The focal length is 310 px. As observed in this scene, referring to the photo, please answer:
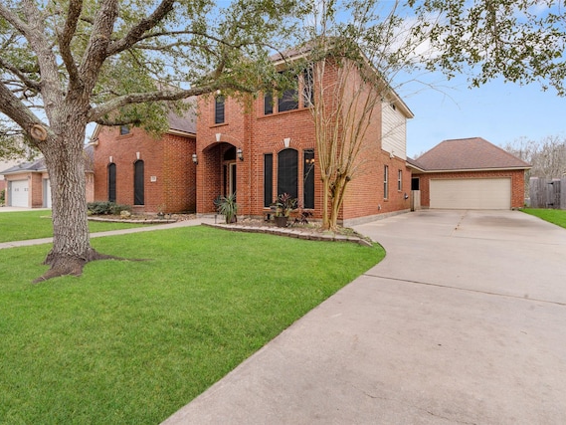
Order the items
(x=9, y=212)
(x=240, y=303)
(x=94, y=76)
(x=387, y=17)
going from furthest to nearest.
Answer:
(x=9, y=212) > (x=387, y=17) > (x=94, y=76) > (x=240, y=303)

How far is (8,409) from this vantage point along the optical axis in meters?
1.70

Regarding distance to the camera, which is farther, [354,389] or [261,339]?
[261,339]

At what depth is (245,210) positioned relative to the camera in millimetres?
11684

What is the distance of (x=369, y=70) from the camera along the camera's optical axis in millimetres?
8090

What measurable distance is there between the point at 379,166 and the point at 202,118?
7.83 m

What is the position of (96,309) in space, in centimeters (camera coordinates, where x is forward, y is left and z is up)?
(307, 187, -97)

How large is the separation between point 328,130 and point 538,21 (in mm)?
5379

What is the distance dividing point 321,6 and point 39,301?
7.98m

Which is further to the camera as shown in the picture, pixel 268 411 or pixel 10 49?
pixel 10 49

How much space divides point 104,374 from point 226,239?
17.3 feet

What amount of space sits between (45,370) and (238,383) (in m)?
1.31

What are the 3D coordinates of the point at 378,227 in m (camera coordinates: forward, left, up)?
(10.44, -3.23, -0.51)

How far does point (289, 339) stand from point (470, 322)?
1.77 m

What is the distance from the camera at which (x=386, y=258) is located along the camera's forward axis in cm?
571

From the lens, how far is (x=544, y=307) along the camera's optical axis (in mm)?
3338

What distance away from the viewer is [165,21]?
6.65m

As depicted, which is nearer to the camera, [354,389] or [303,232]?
[354,389]

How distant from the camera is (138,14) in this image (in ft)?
24.8

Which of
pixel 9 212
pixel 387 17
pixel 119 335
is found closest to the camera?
pixel 119 335

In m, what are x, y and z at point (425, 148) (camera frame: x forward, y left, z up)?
(48.97, -22.55, 10.10)

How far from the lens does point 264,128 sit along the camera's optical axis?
37.1 ft

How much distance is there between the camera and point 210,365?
219cm
